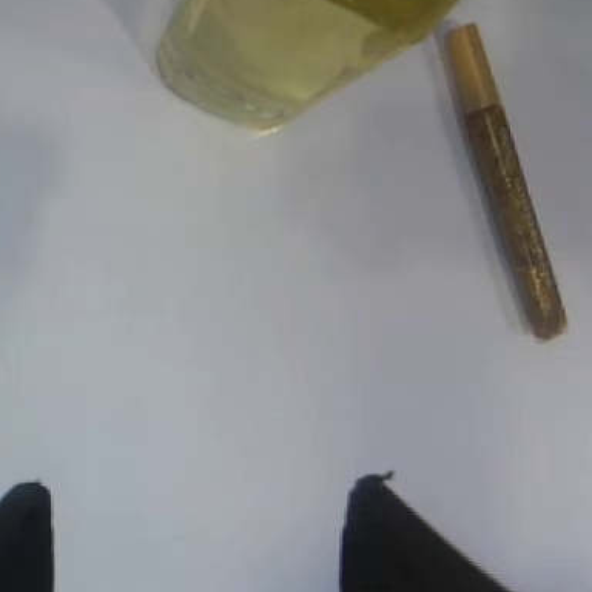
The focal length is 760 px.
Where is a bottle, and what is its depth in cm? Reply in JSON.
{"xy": [285, 42], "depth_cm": 19.3}
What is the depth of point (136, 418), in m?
0.291
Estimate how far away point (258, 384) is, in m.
0.299
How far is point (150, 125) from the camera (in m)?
0.283
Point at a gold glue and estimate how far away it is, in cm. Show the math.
Location: (507, 181)
Opposite edges: (456, 27), (551, 339)
Size in the image = sqrt((551 - 456)^2 + (339 - 27)^2) = 326 px
True size: about 13.0 cm
Depth = focal length * true size / size in the image = 760 * 13.0 / 326 = 30.3 cm
